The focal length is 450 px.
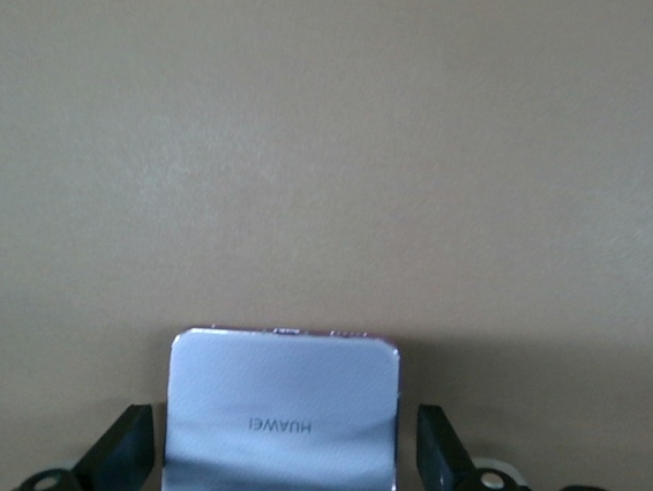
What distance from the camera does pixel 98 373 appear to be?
0.152m

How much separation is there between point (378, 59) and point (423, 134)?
32mm

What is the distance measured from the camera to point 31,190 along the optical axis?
15.5 centimetres

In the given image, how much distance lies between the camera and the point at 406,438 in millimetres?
156

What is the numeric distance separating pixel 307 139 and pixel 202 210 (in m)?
0.045

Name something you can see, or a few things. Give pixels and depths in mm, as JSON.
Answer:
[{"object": "pale phone", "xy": [278, 432], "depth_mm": 134}]

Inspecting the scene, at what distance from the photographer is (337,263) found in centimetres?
15.9

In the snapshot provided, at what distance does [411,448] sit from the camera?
15.6cm

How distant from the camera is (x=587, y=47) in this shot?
168mm

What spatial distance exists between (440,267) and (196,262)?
0.284ft

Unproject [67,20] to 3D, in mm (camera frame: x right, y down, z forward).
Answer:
(-95, -82, 159)

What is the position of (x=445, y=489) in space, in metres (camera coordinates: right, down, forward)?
(0.031, 0.063, 0.116)

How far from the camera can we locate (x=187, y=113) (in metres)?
0.159

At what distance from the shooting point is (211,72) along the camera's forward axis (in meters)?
0.161
